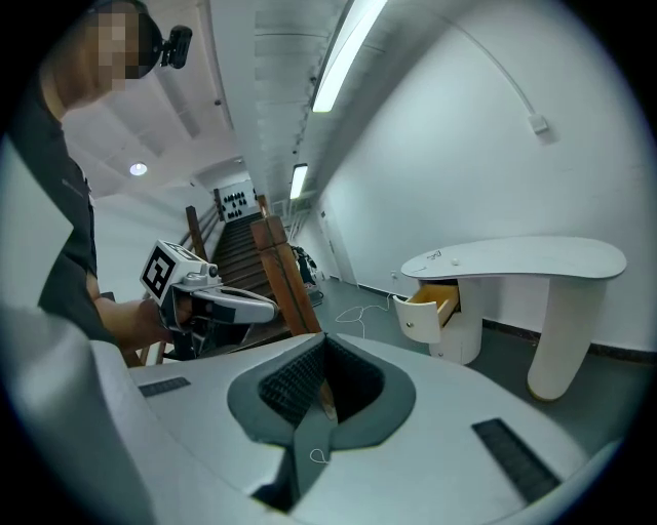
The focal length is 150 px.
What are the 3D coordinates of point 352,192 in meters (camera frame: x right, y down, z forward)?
(0.362, -1.026, 2.220)

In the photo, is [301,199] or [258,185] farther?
[301,199]

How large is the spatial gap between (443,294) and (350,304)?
1899mm

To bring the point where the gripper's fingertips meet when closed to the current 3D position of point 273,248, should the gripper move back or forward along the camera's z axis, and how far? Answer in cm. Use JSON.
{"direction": "forward", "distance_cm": 64.2}

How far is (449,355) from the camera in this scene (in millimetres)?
786

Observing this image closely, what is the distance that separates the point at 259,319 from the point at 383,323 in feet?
6.07

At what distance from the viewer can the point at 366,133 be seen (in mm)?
1465

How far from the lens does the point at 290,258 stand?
777 mm

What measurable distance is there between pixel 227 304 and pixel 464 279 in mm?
982

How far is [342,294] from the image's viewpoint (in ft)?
10.37

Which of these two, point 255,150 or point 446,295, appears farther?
point 255,150

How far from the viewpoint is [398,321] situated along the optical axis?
164.1 cm

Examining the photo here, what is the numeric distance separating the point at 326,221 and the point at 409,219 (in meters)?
2.35

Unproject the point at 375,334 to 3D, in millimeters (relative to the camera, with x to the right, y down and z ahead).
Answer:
(513, 832, 1574)

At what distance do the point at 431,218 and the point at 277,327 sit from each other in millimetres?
1757

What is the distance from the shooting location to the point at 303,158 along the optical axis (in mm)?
2331

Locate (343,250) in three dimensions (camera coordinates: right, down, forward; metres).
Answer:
(0.318, -0.197, 3.338)

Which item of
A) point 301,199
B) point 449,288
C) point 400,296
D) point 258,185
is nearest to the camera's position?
point 449,288

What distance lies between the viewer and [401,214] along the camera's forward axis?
152.7 centimetres

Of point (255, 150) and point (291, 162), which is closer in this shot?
point (255, 150)

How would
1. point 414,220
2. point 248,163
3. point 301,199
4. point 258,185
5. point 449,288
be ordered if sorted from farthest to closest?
point 301,199 → point 258,185 → point 248,163 → point 414,220 → point 449,288

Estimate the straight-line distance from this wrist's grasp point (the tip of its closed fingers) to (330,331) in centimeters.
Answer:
205.1

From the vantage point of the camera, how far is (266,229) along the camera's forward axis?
0.74 meters

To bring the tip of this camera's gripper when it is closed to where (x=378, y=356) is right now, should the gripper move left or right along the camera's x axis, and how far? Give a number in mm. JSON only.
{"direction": "right", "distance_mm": 34}

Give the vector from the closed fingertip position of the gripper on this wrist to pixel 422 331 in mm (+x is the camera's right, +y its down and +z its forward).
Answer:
(452, 290, 525)

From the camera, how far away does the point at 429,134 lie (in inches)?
34.79

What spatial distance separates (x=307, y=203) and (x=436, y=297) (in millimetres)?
4064
